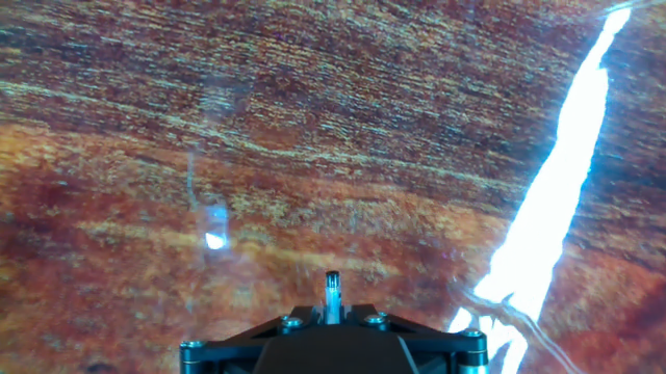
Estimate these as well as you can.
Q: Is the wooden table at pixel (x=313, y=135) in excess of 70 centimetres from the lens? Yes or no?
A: no
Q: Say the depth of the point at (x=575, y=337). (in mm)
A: 337 millimetres
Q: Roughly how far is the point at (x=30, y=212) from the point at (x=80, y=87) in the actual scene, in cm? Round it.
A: 7 centimetres
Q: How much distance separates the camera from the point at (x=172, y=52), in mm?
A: 248 millimetres
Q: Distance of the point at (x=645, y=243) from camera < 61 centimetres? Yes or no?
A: yes
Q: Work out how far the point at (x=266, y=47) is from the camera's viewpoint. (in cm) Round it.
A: 26 centimetres
